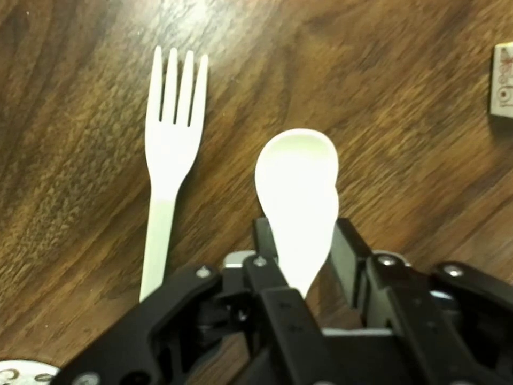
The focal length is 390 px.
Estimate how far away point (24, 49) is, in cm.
16.4
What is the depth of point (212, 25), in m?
0.165
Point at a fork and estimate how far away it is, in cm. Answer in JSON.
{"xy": [171, 130], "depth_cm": 17.2}
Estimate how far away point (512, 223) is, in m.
0.202
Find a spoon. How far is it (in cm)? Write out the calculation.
Location: (297, 164)
Endpoints: (265, 213), (337, 212)
Size in the image = √((337 − 265)² + (213 − 212)²) = 72 px
Real size ≈ 3.2 cm
Depth = focal length × real size ÷ size in the image = 390 × 3.2 ÷ 72 = 17.3 cm
